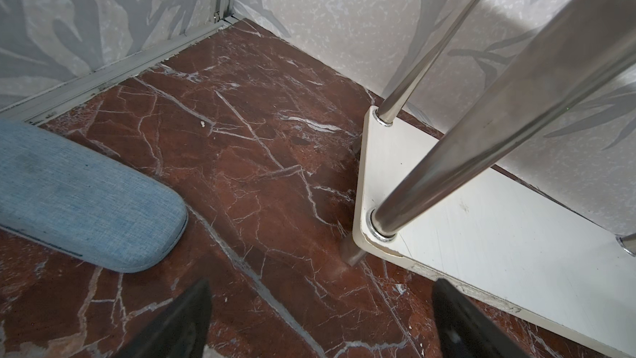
Distance from the fingertips to the grey-blue case at (61, 194): 18.6 centimeters.
